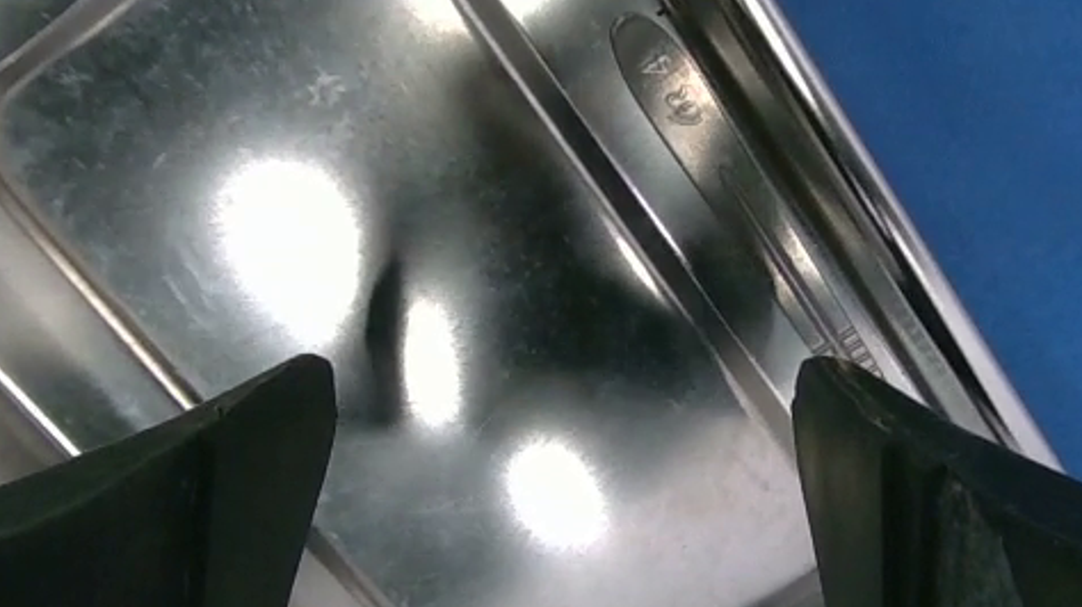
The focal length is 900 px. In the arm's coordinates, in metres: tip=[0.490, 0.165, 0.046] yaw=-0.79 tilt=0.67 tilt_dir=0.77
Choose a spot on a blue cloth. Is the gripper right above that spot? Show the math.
Blue cloth: pixel (1078, 62)
Going straight down, the gripper lands at: (563, 334)
Error right in the picture ≈ 0.093 m
Error up in the picture ≈ 0.051 m
Picture right, in the arm's axes = (cos(yaw), sin(yaw)) = (cos(-0.79), sin(-0.79)) = (0.704, -0.710)
Picture up, in the arm's axes = (-sin(yaw), cos(yaw)) = (0.710, 0.704)
Move = error right · picture right + error up · picture up = 0.093 · (0.704, -0.710) + 0.051 · (0.710, 0.704) = (0.102, -0.030) m
Target = tip + move = (0.490, 0.165) + (0.102, -0.030) = (0.592, 0.135) m
Distance to move = √(0.102² + (-0.030)²) = 0.106 m
Lined up (within 0.02 m)? 0.106 ≥ 0.02, so no
